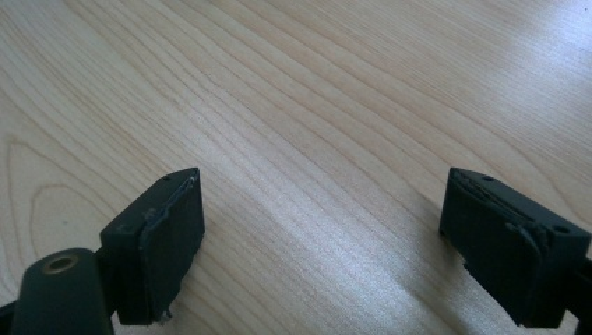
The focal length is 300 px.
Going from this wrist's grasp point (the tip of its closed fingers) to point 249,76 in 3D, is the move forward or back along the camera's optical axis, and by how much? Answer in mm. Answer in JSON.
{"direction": "forward", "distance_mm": 24}

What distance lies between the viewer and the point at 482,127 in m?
0.122

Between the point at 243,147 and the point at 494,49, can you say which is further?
the point at 494,49

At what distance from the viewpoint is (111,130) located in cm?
12.3

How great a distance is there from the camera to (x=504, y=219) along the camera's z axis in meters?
0.062

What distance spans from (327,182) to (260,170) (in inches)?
0.99

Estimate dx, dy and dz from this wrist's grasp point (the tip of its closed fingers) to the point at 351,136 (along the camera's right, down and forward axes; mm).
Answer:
(13, -19, 8)

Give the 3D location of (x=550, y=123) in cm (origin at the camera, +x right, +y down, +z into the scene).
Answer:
(10.4, -1.8, 12.3)

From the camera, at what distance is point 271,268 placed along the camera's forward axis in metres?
0.097

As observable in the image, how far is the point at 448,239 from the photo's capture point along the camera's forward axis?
3.79 inches

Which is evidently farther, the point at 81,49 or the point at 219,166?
the point at 81,49

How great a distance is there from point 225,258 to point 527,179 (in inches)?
4.40

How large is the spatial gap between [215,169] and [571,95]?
153mm

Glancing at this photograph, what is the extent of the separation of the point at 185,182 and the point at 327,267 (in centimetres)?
5.2

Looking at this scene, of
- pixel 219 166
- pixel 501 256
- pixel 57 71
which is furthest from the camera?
pixel 57 71

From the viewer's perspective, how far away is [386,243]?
0.100 meters

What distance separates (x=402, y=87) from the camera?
0.435 ft

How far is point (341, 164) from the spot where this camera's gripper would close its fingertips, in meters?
0.012

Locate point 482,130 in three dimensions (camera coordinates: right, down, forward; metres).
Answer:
(0.075, -0.015, 0.121)

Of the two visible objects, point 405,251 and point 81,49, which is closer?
point 405,251

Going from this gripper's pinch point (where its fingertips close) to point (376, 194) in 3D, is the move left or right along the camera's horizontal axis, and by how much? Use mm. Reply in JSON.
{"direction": "right", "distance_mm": 20}

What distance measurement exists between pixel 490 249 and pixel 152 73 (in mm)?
143

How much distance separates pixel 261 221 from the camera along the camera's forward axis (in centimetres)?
10.5

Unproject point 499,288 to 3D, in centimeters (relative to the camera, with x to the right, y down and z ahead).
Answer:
(4.4, 2.6, 6.5)

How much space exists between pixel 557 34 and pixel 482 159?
0.299ft

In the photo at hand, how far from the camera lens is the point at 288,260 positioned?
0.322ft

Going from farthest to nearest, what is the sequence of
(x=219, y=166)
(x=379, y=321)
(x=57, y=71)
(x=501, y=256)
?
(x=57, y=71) → (x=219, y=166) → (x=379, y=321) → (x=501, y=256)
